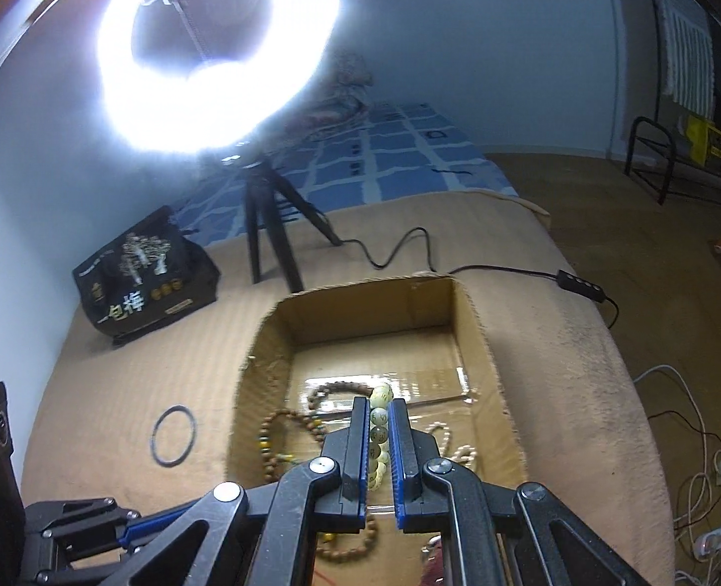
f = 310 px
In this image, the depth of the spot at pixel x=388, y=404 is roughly 11.6 centimeters.
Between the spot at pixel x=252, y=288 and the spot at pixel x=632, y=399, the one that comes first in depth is the spot at pixel x=632, y=399.
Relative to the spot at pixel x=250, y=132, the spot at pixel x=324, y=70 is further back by 50.6 centimeters.
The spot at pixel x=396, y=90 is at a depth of 123.5 centimeters.
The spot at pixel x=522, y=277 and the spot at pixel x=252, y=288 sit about 34.8 centimeters from each other.
